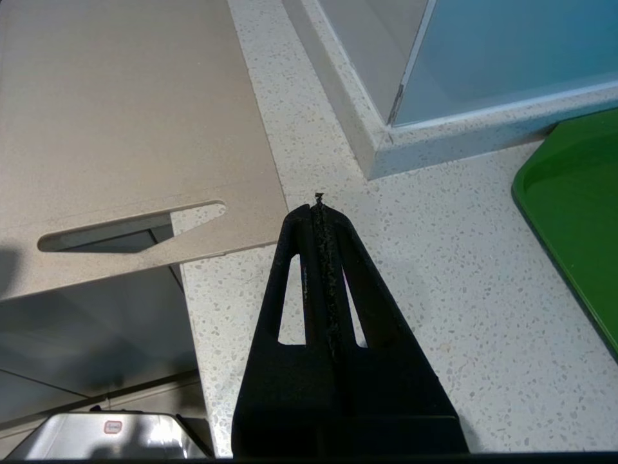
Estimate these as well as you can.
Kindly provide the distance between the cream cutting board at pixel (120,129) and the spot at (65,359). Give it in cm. 47.9 cm
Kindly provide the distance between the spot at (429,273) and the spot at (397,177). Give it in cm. 9.3 cm
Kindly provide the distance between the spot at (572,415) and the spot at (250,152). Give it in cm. 31.9 cm
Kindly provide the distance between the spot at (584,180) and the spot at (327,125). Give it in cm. 23.8 cm
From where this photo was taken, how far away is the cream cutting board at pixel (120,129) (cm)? 38.4 cm
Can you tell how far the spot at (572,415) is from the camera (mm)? 297 mm
